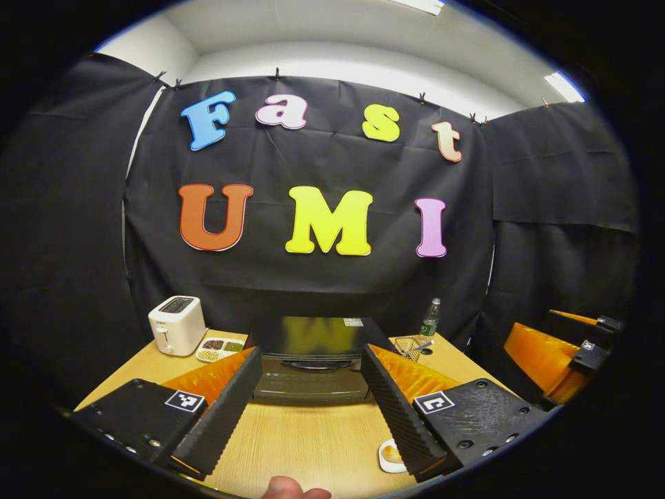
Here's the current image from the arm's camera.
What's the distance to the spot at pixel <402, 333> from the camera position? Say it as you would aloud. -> Eight hundred sixty-five millimetres
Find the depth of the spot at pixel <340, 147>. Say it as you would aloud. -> Eight hundred nine millimetres
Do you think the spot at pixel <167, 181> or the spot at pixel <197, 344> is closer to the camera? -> The spot at pixel <197, 344>
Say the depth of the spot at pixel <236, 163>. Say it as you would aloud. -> Seven hundred thirty-seven millimetres
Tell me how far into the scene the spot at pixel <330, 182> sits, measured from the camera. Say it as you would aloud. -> Eight hundred twelve millimetres
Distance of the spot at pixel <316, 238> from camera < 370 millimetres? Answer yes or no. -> No
